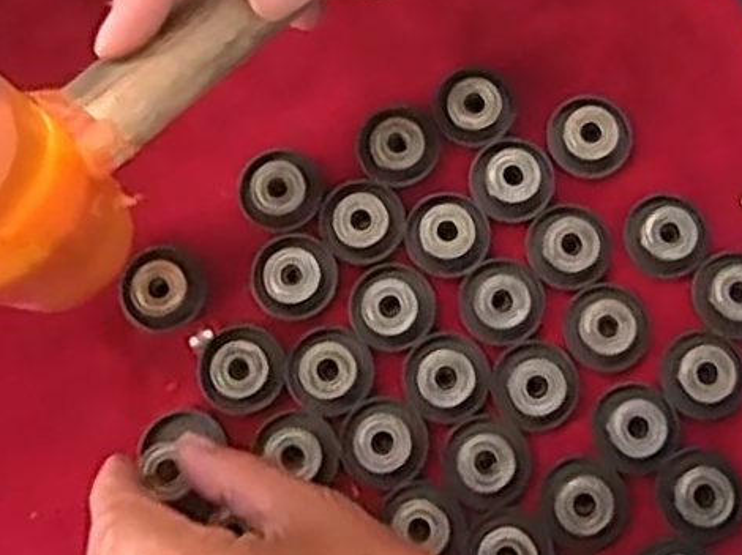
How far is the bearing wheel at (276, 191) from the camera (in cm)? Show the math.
Edge pixels: (239, 191), (323, 191)
Physical size ≈ 3.4 cm
Size in pixels = 323 − 239 = 84 px
Focal length ≈ 980 px
Distance from the camera = focal length × physical size / size in pixels = 980 × 3.4 / 84 = 39.7 cm
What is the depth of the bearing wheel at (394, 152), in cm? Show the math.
Edge pixels: (357, 148), (440, 148)
Physical size ≈ 3.4 cm
Size in pixels = 440 − 357 = 83 px
Distance from the camera = focal length × physical size / size in pixels = 980 × 3.4 / 83 = 40.1 cm
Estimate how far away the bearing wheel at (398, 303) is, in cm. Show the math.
Edge pixels: (349, 308), (436, 308)
Physical size ≈ 3.3 cm
Size in pixels = 436 − 349 = 87 px
Distance from the camera = focal length × physical size / size in pixels = 980 × 3.3 / 87 = 37.2 cm
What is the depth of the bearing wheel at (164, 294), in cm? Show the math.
Edge pixels: (120, 288), (207, 288)
Physical size ≈ 3.4 cm
Size in pixels = 207 − 120 = 87 px
Distance from the camera = focal length × physical size / size in pixels = 980 × 3.4 / 87 = 38.3 cm
